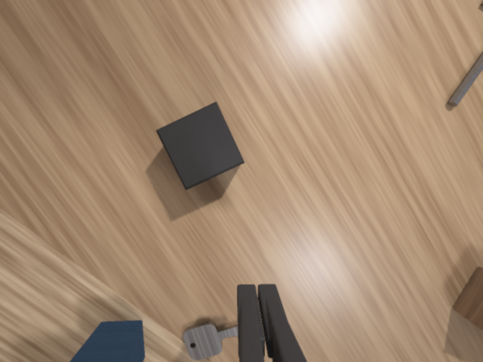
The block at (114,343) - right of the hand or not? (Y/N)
N
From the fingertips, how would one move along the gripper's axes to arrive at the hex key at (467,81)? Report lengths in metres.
right: 0.135, up: 0.107 and forward: 0.049
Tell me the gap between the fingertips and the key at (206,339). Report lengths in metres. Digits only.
0.090
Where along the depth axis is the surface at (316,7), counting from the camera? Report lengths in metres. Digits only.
0.157
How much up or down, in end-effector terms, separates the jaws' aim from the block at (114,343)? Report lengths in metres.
down: 0.051
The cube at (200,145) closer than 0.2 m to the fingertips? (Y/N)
Y
